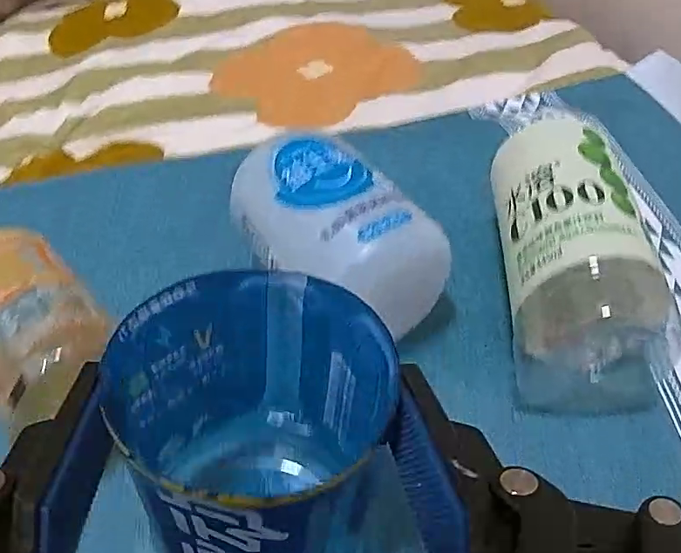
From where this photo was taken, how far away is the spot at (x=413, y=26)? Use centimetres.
The spot at (x=413, y=26) sits about 80.5 cm away.
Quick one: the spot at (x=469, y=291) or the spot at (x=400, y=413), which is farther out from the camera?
Looks like the spot at (x=469, y=291).
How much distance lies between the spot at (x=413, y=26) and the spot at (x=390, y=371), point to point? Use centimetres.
~82.2 cm
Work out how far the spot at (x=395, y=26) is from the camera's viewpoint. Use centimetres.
I'd estimate 80.4 cm.
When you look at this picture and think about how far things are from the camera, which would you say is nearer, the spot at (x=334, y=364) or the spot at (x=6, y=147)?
The spot at (x=334, y=364) is nearer the lens.
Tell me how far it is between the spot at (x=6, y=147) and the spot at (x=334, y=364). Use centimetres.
About 73.3 cm apart.
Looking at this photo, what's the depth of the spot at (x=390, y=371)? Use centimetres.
10.9 cm, roughly.
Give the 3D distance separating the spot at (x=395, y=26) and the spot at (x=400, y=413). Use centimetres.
I get 82.5 cm.
